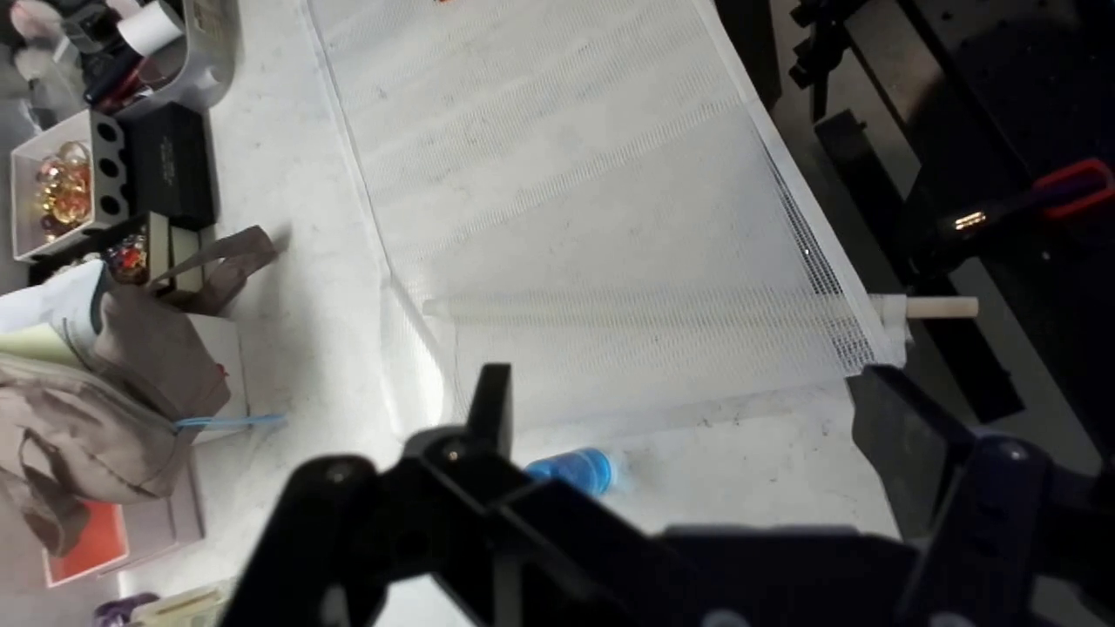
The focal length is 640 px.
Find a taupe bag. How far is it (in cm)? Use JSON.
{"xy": [94, 445], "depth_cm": 39.5}
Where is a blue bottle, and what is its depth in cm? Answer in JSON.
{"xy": [578, 467], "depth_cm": 38.2}
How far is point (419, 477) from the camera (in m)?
0.112
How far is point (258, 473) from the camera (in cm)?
51.5
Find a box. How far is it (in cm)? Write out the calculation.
Position in the image: (91, 129)
Opposite edges: (62, 122), (73, 245)
Apparent size = √((73 − 62)² + (245 − 122)²) = 123 px
Real size ≈ 11.1 cm
Distance from the camera = focal length × real size ÷ apparent size = 640 × 11.1 ÷ 123 = 57.8 cm
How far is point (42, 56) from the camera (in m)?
0.601
